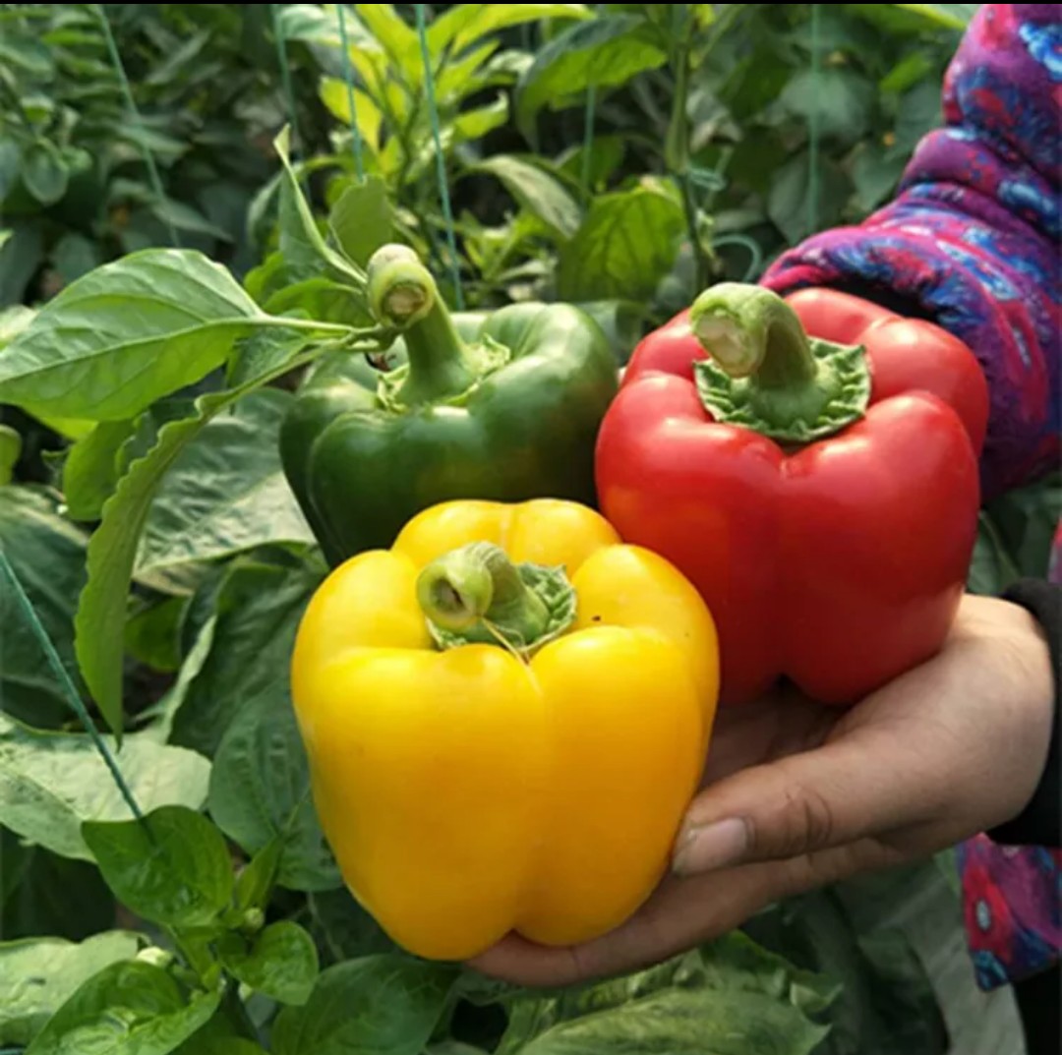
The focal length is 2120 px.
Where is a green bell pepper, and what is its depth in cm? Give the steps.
Location: (446, 411)
Edge pixels: (287, 471), (609, 350)
Size in the image = sqrt((609 - 287)^2 + (471 - 350)^2) = 344 px
Physical size: about 8.1 cm
Distance = focal length * physical size / size in the image = 2120 * 8.1 / 344 = 49.9 cm
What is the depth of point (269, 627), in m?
0.549
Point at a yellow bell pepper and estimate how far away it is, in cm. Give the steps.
Location: (502, 723)
Edge pixels: (461, 959), (544, 499)
Size in the image = sqrt((544 - 461)^2 + (959 - 499)^2) = 467 px
Physical size: about 9.7 cm
Distance = focal length * physical size / size in the image = 2120 * 9.7 / 467 = 44.0 cm
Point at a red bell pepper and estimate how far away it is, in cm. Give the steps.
Location: (803, 481)
Edge pixels: (707, 290), (895, 675)
Size in the image = sqrt((895 - 707)^2 + (675 - 290)^2) = 428 px
Physical size: about 9.6 cm
Distance = focal length * physical size / size in the image = 2120 * 9.6 / 428 = 47.6 cm
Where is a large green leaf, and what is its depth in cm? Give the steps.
Location: (125, 542)
Edge pixels: (81, 669), (294, 334)
Size in the image = sqrt((294 - 81)^2 + (669 - 334)^2) = 397 px
Physical size: about 8.5 cm
Distance = focal length * physical size / size in the image = 2120 * 8.5 / 397 = 45.4 cm
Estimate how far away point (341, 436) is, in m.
0.500
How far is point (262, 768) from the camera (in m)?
0.484
